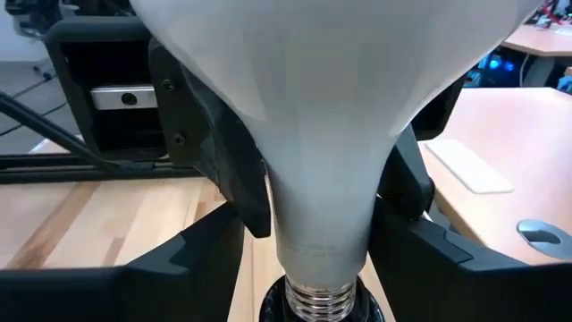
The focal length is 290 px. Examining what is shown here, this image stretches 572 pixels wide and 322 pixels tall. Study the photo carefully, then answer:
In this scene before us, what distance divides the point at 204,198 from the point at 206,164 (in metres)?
0.40

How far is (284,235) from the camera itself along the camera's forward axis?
0.09m

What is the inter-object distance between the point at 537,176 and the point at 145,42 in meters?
0.73

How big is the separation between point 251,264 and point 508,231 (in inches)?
15.44

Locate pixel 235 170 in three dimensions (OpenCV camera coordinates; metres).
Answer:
(-0.015, 0.003, 0.086)

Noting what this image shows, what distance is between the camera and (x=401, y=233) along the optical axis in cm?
7.7

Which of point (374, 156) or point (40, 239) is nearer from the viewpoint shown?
point (374, 156)

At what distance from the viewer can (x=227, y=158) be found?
0.289 ft

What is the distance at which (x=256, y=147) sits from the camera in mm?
85

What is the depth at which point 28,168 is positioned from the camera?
0.56 metres

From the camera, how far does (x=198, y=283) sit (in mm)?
62

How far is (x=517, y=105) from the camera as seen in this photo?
91.8 cm

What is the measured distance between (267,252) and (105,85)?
0.33 m

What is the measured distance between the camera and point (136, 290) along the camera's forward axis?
4.0cm

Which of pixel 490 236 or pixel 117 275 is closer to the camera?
pixel 117 275

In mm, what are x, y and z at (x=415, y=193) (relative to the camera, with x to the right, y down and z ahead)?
(38, 10, 84)

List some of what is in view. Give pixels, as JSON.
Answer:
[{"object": "black socket", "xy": [267, 308]}]

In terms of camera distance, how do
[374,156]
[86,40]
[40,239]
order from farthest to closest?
[40,239], [86,40], [374,156]
